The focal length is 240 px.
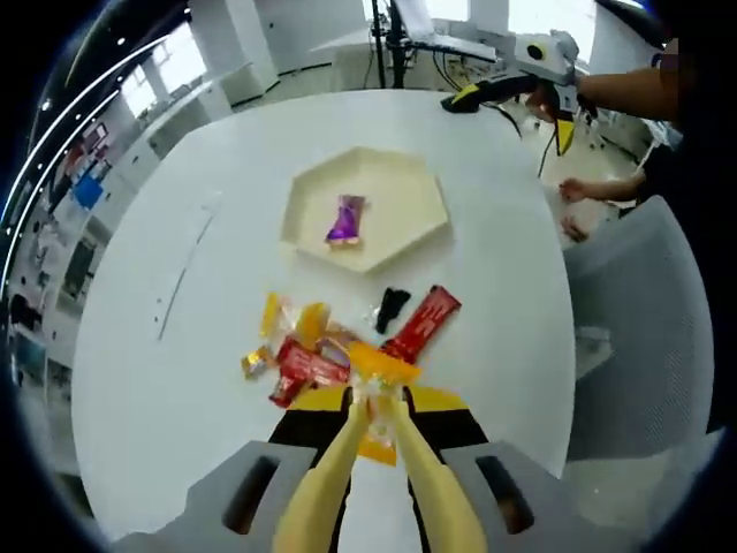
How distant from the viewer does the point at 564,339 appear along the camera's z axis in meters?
0.216

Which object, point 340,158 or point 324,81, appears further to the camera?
point 324,81

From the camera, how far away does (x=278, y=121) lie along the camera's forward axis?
50.4 centimetres

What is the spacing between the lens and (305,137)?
0.434 m

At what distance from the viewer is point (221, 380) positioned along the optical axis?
234mm

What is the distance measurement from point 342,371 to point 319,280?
4.41 inches

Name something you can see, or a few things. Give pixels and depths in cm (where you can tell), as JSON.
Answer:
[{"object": "purple sweet", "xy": [344, 219], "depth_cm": 28.2}, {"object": "white table", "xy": [507, 300], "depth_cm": 24.6}, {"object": "orange snack packet", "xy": [379, 366], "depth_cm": 14.0}, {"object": "long red bar", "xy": [422, 324], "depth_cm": 23.2}, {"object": "small black sweet", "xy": [392, 307], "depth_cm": 25.0}, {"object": "cream six-sided tray", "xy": [418, 230]}]

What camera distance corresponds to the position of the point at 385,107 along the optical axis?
46.6 cm

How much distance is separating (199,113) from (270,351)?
2.969 meters

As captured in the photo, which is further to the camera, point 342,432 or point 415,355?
point 415,355

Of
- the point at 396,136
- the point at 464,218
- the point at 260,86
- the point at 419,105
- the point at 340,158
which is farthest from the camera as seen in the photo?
the point at 260,86

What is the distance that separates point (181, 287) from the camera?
30.1cm

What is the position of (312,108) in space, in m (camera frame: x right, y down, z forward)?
(-0.169, -0.455, 0.510)

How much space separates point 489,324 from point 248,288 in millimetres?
293

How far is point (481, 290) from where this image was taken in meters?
0.255

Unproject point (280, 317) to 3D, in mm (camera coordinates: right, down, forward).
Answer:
(-103, 39, 246)

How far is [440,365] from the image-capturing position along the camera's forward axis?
0.225 metres

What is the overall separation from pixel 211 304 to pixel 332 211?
21.4cm
